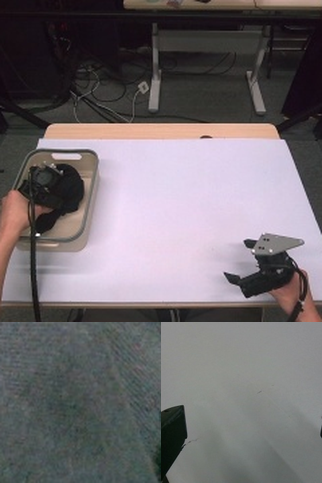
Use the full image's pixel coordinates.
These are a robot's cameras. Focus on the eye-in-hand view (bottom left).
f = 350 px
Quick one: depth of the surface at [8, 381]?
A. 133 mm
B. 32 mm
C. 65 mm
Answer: C.
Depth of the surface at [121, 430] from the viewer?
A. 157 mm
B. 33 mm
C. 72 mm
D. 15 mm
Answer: C.
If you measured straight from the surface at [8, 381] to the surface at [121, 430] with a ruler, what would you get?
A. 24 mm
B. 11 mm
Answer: A.
